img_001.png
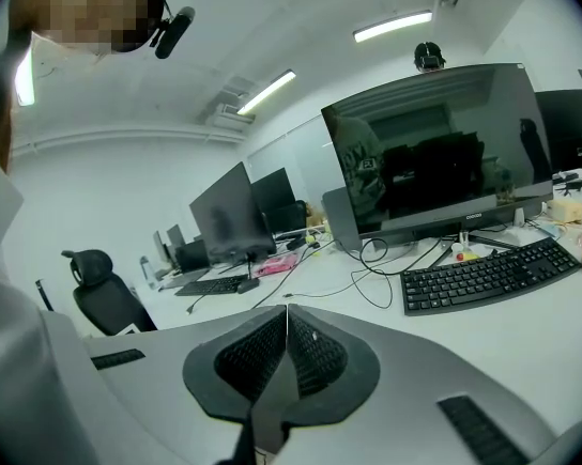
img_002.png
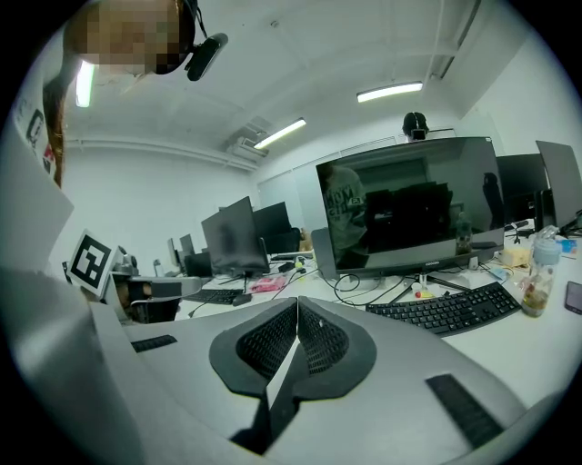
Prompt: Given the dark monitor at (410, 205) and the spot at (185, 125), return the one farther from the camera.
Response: spot at (185, 125)

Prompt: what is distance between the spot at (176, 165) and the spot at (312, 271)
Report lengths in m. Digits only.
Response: 3.357

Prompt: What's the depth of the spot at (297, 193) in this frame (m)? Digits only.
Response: 3.177

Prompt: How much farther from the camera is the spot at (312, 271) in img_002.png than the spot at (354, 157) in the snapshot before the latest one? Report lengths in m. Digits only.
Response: 0.391

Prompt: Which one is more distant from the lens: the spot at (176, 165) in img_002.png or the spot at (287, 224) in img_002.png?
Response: spot at (176, 165) in img_002.png

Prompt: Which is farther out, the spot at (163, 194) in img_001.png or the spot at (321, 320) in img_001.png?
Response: spot at (163, 194) in img_001.png

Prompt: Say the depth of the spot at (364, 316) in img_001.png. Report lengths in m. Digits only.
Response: 0.293

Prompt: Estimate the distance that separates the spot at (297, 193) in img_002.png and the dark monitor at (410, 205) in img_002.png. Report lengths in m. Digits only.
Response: 3.002

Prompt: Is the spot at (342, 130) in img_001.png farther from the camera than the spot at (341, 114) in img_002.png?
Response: No

